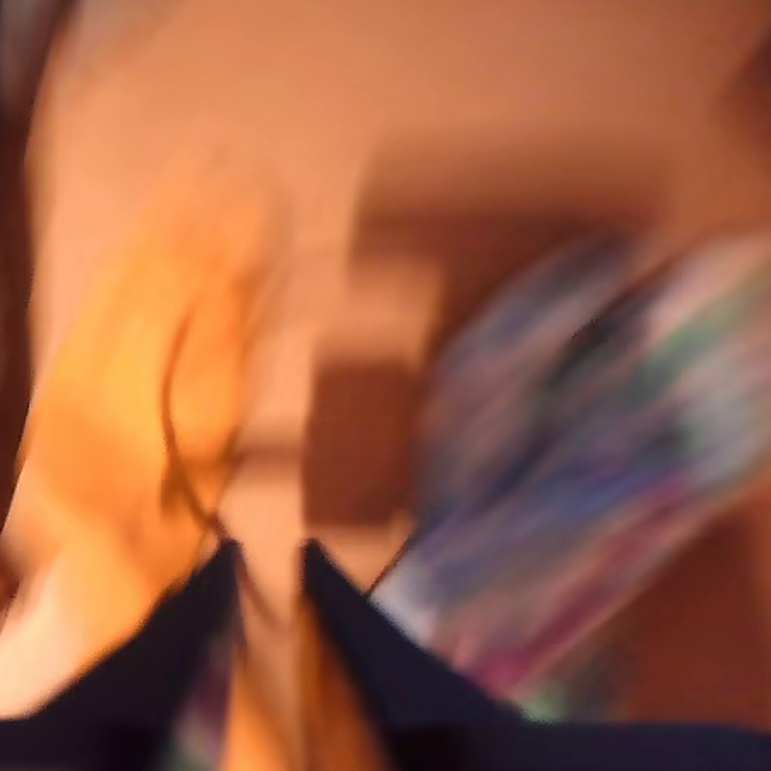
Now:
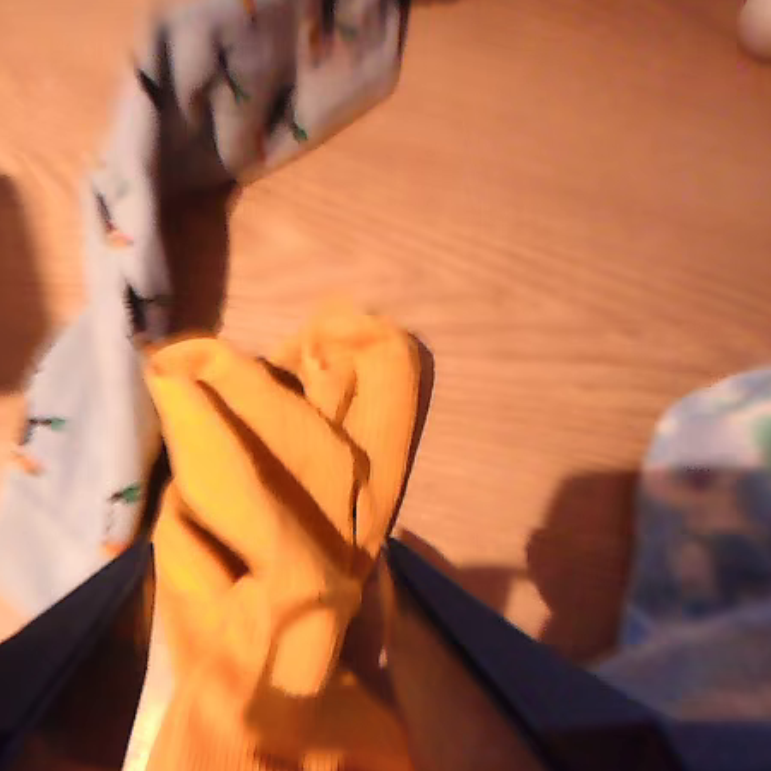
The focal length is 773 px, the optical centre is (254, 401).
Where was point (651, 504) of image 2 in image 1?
[436, 437]
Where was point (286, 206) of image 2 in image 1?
[86, 155]
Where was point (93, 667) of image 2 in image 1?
on the gripper
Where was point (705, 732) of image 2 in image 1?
on the gripper
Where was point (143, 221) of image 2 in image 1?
out of view
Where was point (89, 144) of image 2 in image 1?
out of view
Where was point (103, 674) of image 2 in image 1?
on the gripper
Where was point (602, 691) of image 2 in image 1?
on the gripper
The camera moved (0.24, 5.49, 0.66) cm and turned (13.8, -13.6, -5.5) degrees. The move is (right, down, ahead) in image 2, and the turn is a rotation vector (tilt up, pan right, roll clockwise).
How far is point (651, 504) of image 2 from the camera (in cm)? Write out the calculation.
Match in image 1: (436, 437)
Lens distortion: small
Without the rotation = (436, 437) rotated by (-13.8, 13.6, 5.5) degrees = (645, 673)
Disparity in y = 673 - 504 = 169 px
Pixels from centre = 673 - 401 = 272 px
Depth = (focal length × move down - pixels from centre × move ahead) / disparity = (773 × 5.49 - 272 × 0.66) / 169 = (4243.77 - 179.52) / 169 = 4064.25 / 169 = 24.0 cm
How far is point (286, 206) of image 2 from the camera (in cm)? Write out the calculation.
Match in image 1: (86, 155)
Lens distortion: small
Without the rotation = (86, 155) rotated by (-13.8, 13.6, 5.5) degrees = (290, 347)
Disparity in y = 347 - 206 = 141 px
Pixels from centre = 347 - 401 = -54 px
Depth = (focal length × move down - pixels from centre × move ahead) / disparity = (773 × 5.49 - (-54) × 0.66) / 141 = (4243.77 - (-35.64)) / 141 = 4279.41 / 141 = 30.4 cm
